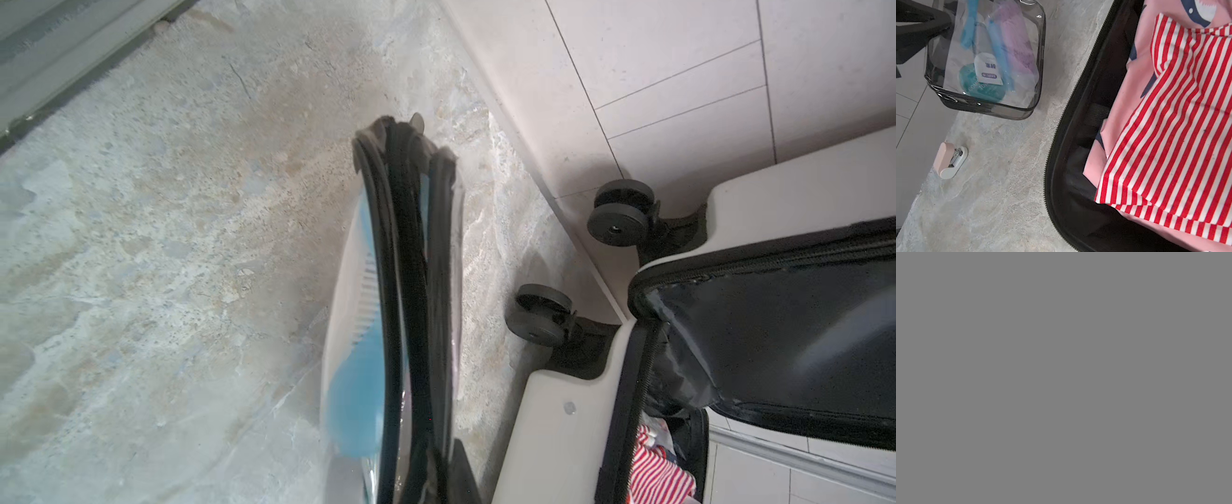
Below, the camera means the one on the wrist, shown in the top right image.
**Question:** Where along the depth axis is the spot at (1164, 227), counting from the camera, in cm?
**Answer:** 19 centimetres

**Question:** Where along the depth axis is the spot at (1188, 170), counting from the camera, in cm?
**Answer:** 19 centimetres

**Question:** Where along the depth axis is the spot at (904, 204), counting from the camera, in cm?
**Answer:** 61 centimetres

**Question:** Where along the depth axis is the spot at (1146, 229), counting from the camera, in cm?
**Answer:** 21 centimetres

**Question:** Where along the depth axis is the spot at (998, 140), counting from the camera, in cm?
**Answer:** 48 centimetres

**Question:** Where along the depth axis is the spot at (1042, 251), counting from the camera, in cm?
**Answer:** 34 centimetres

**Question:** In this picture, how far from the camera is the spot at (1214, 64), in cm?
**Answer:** 21 centimetres

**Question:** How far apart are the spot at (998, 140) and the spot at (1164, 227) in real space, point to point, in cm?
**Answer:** 37 centimetres

